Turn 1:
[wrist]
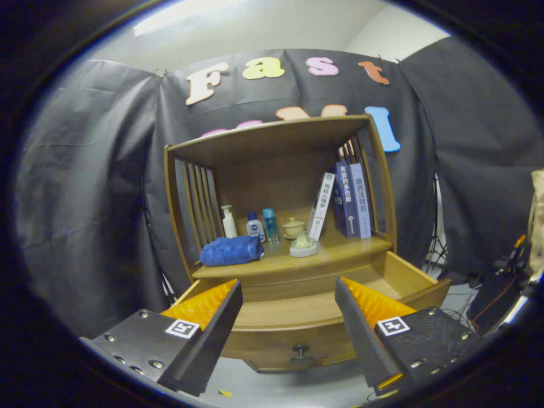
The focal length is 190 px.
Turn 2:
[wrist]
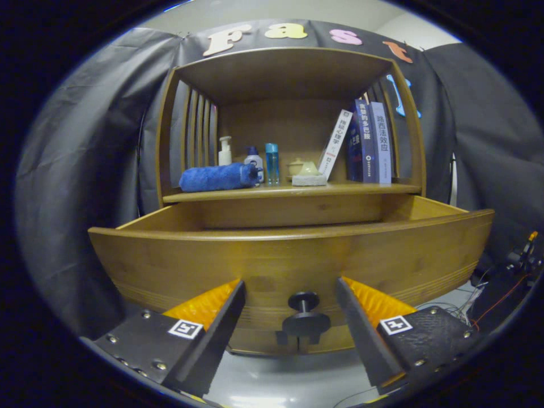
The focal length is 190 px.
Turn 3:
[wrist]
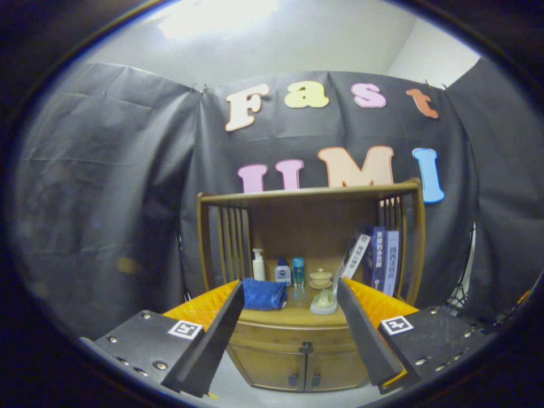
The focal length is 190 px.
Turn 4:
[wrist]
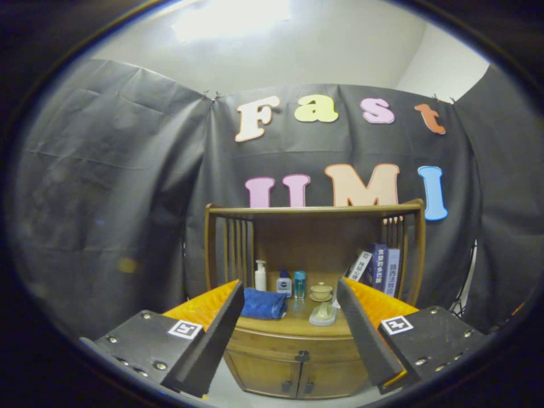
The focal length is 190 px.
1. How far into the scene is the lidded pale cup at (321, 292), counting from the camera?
Roughly 0.562 metres.
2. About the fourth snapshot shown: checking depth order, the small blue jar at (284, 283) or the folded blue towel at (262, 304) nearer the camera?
The folded blue towel.
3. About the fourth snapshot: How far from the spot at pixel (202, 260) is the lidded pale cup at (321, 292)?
Roughly 0.550 metres.
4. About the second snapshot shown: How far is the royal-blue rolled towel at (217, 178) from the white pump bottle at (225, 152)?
Roughly 0.240 metres.
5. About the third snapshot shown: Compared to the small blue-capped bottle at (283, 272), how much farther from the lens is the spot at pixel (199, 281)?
Roughly 0.116 metres.
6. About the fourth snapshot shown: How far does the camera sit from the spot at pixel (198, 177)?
Roughly 0.903 metres.
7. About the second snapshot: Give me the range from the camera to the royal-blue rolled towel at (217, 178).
Roughly 0.372 metres.
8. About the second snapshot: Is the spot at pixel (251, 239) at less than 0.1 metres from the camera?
No.
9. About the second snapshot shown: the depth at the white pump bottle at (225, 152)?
Roughly 0.569 metres.
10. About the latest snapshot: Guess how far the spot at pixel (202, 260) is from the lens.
Roughly 0.787 metres.
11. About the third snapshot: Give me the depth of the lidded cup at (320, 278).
Roughly 0.576 metres.
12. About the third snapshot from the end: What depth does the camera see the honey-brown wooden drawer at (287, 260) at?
Roughly 0.138 metres.
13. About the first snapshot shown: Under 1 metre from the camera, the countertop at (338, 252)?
Yes.
